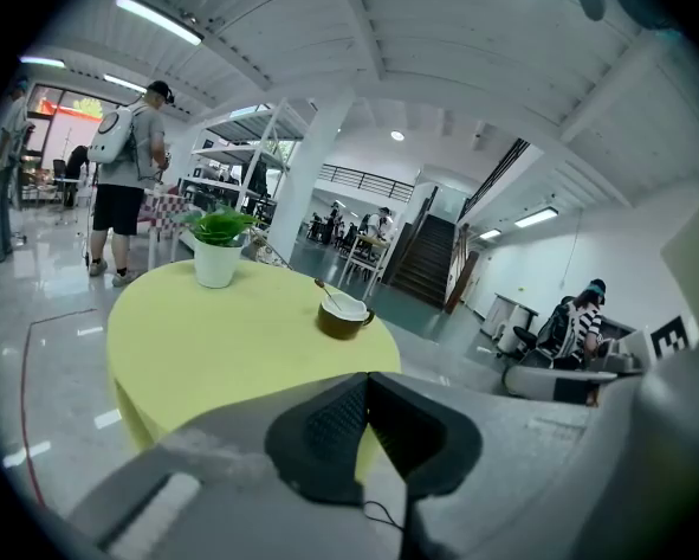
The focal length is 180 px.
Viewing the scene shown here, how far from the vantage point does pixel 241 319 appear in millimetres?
291

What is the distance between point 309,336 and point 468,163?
713.2cm

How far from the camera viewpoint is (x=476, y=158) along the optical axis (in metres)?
4.425

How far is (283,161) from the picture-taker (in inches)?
64.53

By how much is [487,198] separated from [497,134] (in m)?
3.037

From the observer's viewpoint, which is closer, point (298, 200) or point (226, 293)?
point (226, 293)

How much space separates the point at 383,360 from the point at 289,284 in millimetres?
337

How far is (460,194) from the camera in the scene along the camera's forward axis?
5.183 m

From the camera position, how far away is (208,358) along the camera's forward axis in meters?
0.188

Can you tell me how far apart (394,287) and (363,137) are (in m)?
6.029

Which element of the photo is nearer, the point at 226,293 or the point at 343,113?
the point at 226,293

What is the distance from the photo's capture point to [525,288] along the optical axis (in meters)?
2.254

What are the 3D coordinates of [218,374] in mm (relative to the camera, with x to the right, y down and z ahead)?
(-159, 113, 174)

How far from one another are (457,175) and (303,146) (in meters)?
5.669

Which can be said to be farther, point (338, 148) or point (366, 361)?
point (338, 148)

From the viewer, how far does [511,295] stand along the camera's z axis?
2.632m

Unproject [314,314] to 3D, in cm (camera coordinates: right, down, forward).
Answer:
(-8.3, 8.0, 40.7)

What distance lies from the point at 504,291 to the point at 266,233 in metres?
4.320

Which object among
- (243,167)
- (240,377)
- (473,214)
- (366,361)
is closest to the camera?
(240,377)

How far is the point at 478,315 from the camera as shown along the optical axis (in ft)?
12.242

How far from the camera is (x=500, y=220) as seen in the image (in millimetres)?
3160

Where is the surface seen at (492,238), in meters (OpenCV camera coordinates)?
(3.988, -1.165, 4.058)

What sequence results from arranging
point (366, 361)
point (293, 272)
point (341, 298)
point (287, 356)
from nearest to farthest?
point (287, 356), point (366, 361), point (341, 298), point (293, 272)
